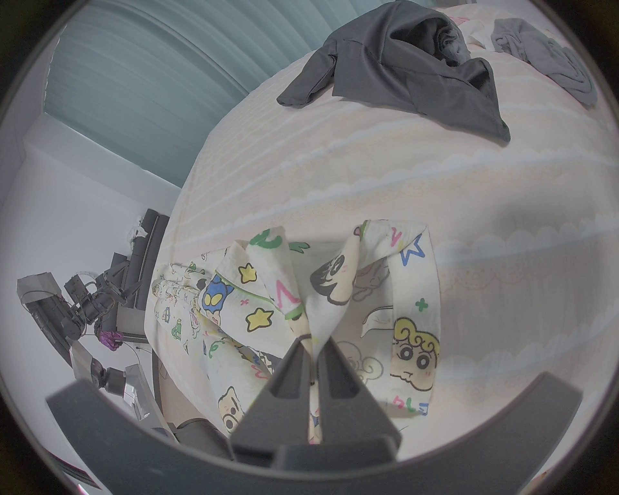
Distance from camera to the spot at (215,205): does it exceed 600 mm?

No

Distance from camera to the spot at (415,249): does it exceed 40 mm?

Yes

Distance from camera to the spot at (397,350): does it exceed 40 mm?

Yes

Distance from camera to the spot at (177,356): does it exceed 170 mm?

Yes

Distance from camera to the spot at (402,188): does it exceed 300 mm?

No

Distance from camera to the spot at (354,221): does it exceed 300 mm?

No

